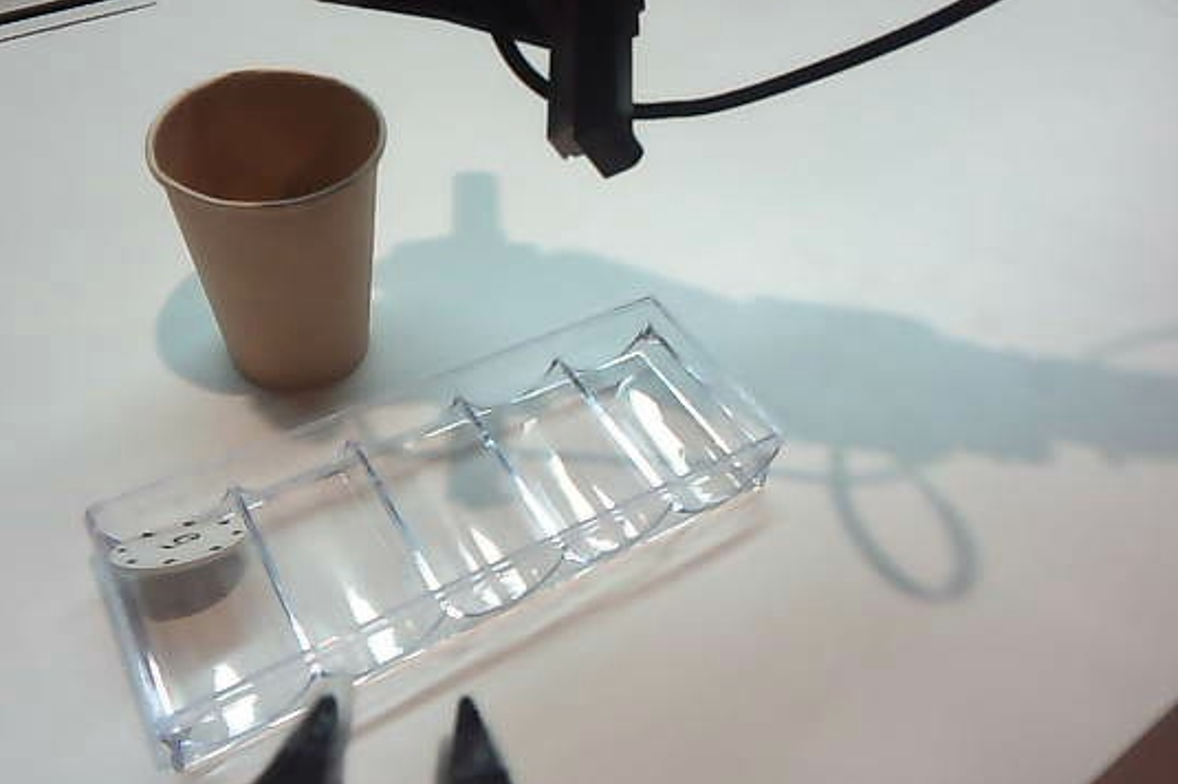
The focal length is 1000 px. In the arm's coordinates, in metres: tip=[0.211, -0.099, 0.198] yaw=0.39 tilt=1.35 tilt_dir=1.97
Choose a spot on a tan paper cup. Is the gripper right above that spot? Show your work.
Tan paper cup: at (265, 157)
Where the gripper would land: below the picture
Gap right in the picture ≈ -0.078 m
Gap up in the picture ≈ 0.261 m
Picture right, in the arm's axes = (cos(yaw), sin(yaw)) = (cos(0.39), sin(0.39)) = (0.925, 0.380)
Picture up, in the arm's axes = (-sin(yaw), cos(yaw)) = (-0.380, 0.925)
Move = gap right * picture right + gap up * picture up = -0.078 * (0.925, 0.380) + 0.261 * (-0.380, 0.925) = (-0.171, 0.212) m
New position = tip + move = (0.211, -0.099) + (-0.171, 0.212) = (0.040, 0.113) m
Distance to move = sqrt((-0.171)^2 + 0.212^2) = 0.272 m
Lined up (within 0.02 m)? 0.272 >= 0.02, so no
